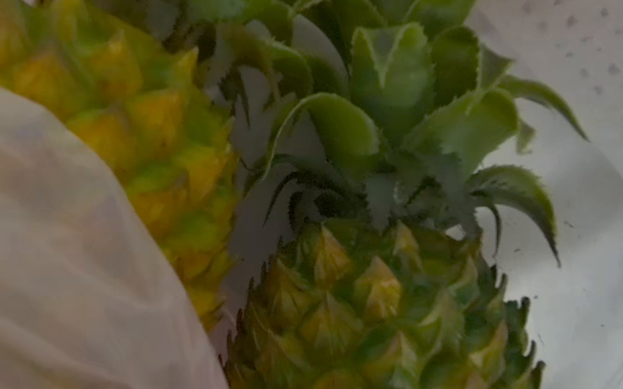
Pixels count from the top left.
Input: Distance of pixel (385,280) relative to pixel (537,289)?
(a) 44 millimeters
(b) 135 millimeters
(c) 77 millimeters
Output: (b)
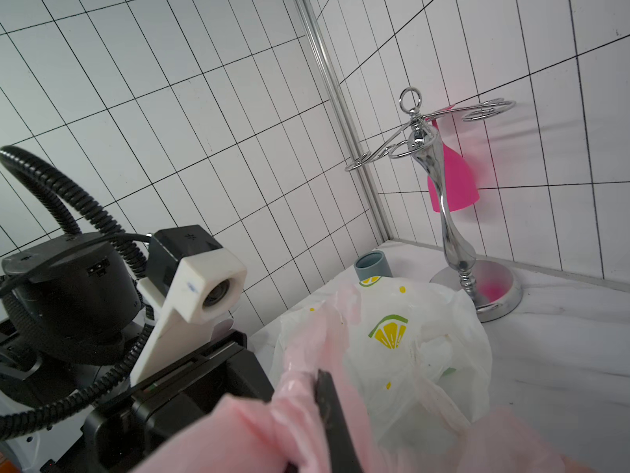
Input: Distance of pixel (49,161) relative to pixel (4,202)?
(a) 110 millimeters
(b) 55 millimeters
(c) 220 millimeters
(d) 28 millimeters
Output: (a)
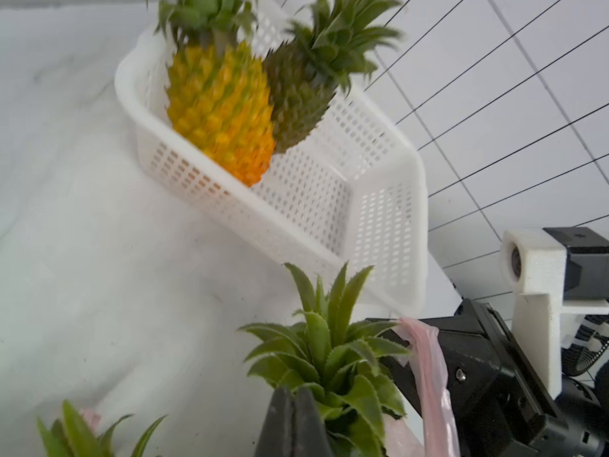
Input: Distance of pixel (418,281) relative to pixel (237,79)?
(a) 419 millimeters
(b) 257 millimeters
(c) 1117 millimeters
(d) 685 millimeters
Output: (b)
